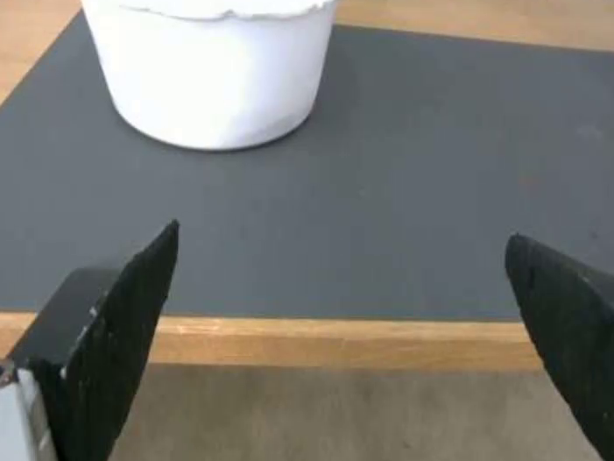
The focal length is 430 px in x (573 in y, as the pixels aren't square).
Judging by eye, pixel <215, 389> is 106.3 centimeters from the camera.
The z-distance from the camera to pixel <419, 202> is 32.6 centimeters.
The difference in camera distance, pixel <236, 432> minus pixel <535, 283>, is 88.3 centimeters.
